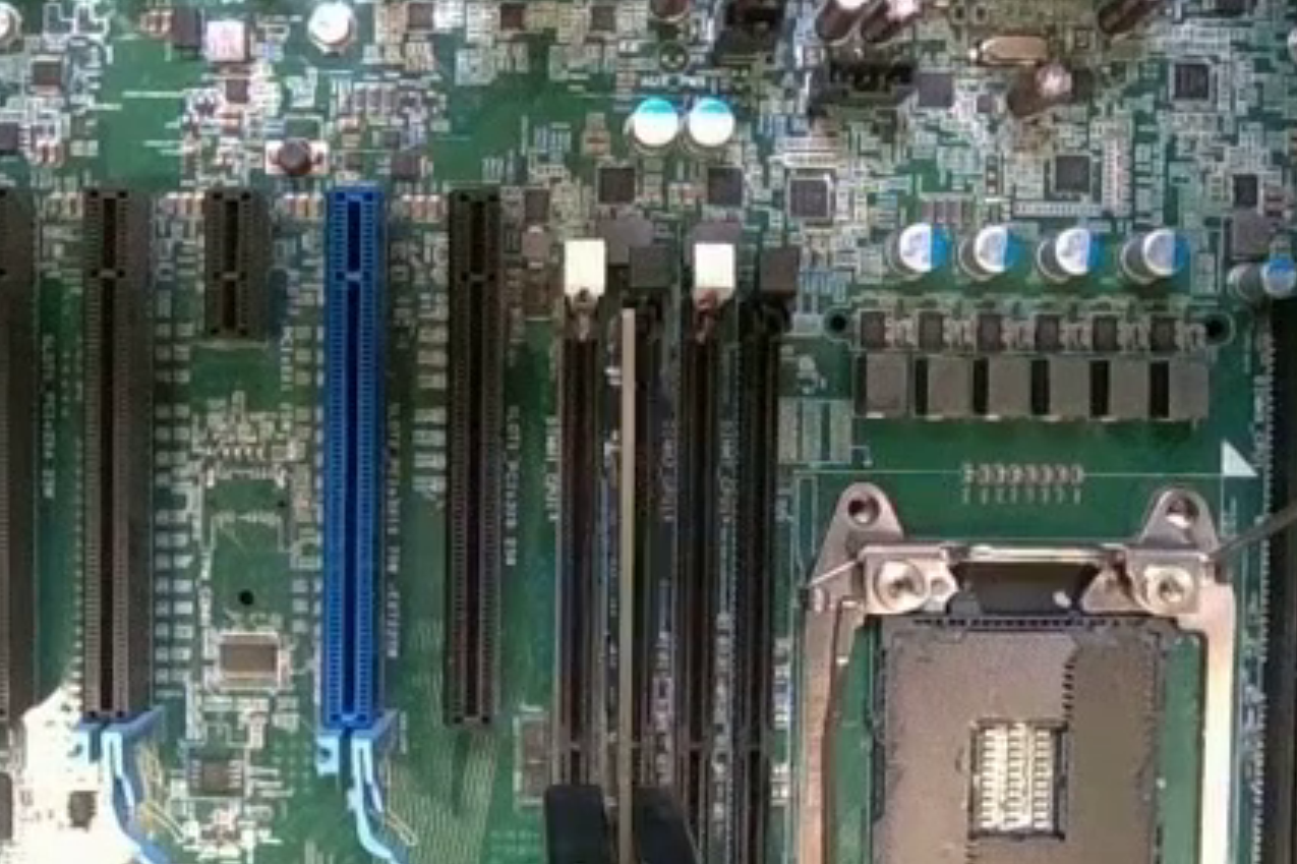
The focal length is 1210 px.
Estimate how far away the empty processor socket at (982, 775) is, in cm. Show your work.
Physical size ~ 4.9 cm
Edges: (884, 772), (1159, 781)
Size in pixels = sqrt((1159 - 884)**2 + (781 - 772)**2) = 275 px
Depth = focal length * physical size / size in pixels = 1210 * 4.9 / 275 = 21.6 cm
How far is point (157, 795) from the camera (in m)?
0.211
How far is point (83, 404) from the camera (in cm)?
20.5
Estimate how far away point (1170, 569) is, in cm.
20.3
